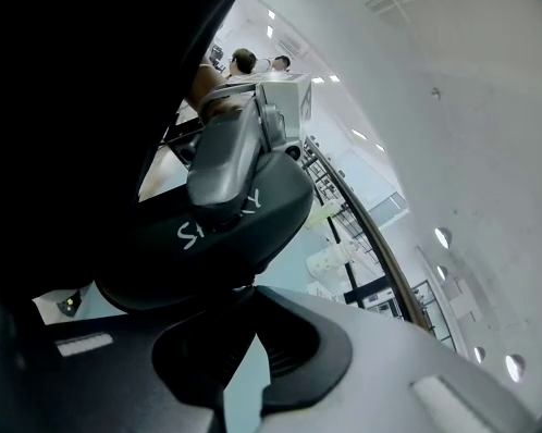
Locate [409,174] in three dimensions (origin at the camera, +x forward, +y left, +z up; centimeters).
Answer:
(364.6, -373.9, 104.6)

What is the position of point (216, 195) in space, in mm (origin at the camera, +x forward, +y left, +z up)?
(77, 27, 10)

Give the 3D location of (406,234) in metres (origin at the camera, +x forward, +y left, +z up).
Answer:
(4.979, -4.778, -0.698)

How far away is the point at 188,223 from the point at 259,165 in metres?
0.063

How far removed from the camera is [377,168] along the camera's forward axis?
5.552m

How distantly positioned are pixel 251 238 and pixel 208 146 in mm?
63

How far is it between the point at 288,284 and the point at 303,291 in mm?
66

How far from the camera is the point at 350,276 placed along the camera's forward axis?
826 mm

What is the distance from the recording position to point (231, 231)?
0.091 m

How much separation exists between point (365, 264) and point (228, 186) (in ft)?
23.319

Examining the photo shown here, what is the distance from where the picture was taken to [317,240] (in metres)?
0.829

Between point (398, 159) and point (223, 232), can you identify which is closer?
point (223, 232)

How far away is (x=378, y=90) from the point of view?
2.478 m

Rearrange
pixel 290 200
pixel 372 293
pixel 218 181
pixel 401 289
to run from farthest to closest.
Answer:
pixel 372 293 > pixel 401 289 > pixel 290 200 > pixel 218 181

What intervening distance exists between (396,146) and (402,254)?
4023mm

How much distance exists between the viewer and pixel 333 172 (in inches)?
52.63

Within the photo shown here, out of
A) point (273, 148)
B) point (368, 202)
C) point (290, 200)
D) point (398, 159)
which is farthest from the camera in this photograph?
point (368, 202)

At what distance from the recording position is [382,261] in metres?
0.732

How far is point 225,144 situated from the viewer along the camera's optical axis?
0.299ft

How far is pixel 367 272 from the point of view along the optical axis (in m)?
5.769

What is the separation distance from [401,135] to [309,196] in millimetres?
4478

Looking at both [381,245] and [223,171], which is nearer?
[223,171]
